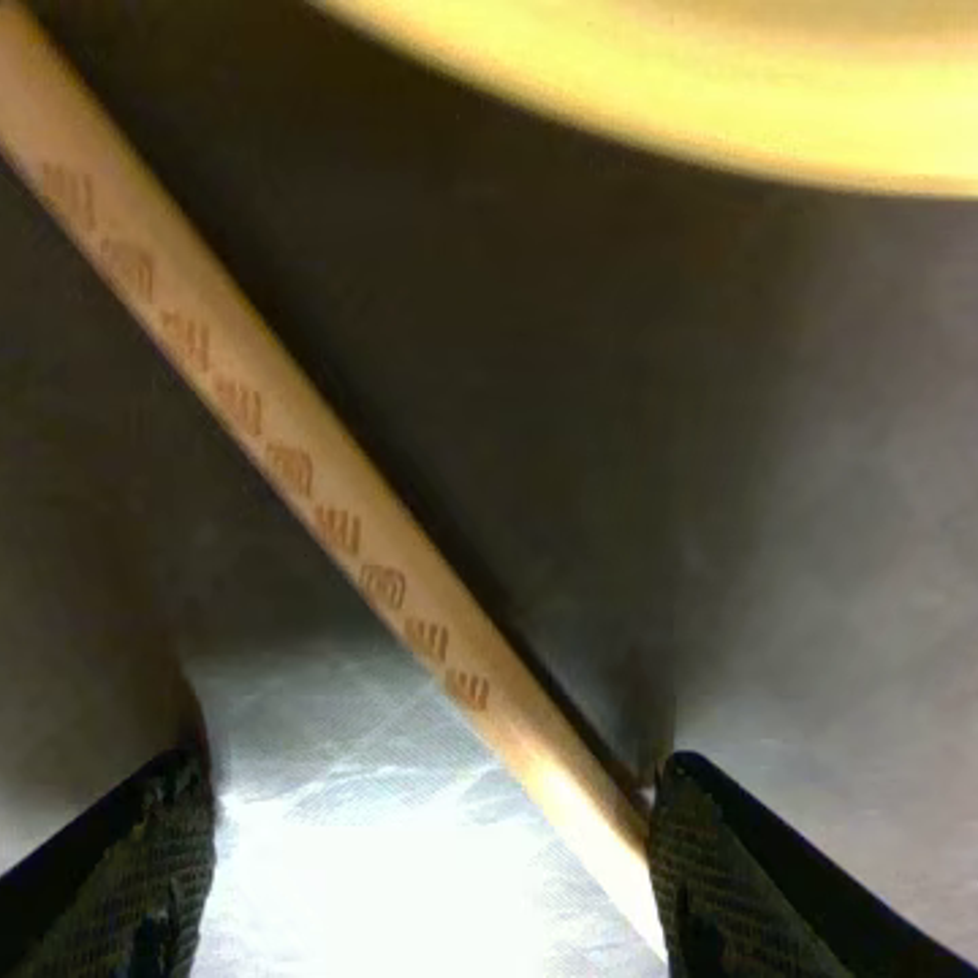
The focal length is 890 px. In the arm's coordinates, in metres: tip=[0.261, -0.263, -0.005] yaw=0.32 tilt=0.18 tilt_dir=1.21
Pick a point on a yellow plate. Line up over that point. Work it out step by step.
Yellow plate: pixel (906, 96)
Going straight down, the gripper lands at: (407, 778)
Offset right in the image ~ 0.043 m
Offset up in the image ~ 0.071 m
Image right, in the arm's axes = (cos(yaw), sin(yaw)) = (cos(0.32), sin(0.32)) = (0.949, 0.315)
Image up, in the arm's axes = (-sin(yaw), cos(yaw)) = (-0.315, 0.949)
Move = offset right * image right + offset up * image up = 0.043 * (0.949, 0.315) + 0.071 * (-0.315, 0.949) = (0.018, 0.081) m
Goal = tip + move = (0.261, -0.263) + (0.018, 0.081) = (0.279, -0.182) m
Distance to move = sqrt(0.018**2 + 0.081**2) = 0.083 m
Already lined up (within 0.02 m)? 0.083 >= 0.02, so no
